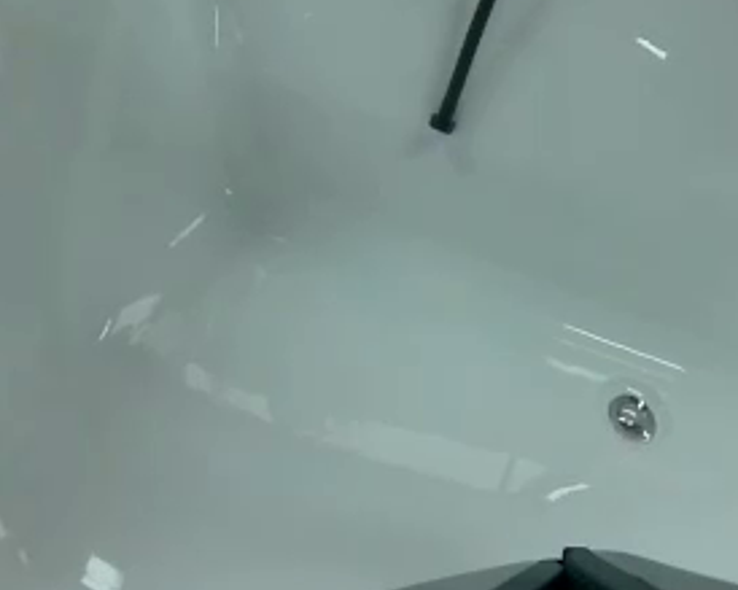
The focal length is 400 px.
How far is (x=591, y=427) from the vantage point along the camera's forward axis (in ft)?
1.167

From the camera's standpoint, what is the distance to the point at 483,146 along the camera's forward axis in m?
0.389

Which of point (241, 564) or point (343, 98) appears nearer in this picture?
point (241, 564)

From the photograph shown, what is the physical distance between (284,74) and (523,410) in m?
0.412

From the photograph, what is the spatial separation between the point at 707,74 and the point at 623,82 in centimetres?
8.3

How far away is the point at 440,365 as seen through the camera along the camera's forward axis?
0.398 meters

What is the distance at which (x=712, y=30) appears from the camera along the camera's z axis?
0.252 meters

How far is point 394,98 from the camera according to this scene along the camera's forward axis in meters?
0.396

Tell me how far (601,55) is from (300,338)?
0.381 metres

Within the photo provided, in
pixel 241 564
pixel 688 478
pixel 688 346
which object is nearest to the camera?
pixel 241 564

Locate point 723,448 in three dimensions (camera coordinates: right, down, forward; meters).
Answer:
(0.403, 0.181, 0.330)

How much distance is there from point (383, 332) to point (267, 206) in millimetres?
195

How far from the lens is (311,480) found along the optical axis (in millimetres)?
324

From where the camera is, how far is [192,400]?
36.1cm

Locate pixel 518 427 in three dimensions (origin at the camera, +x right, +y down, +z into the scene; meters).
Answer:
(0.135, 0.126, 0.356)

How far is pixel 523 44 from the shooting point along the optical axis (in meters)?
0.330

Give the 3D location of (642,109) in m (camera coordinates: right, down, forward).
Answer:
(0.234, -0.188, 0.311)

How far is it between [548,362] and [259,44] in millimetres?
442

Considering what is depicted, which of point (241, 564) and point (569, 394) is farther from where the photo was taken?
point (569, 394)

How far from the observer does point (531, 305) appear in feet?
1.455

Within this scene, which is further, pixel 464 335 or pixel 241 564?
pixel 464 335

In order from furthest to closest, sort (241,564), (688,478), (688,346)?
1. (688,346)
2. (688,478)
3. (241,564)

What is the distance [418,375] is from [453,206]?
0.181 meters
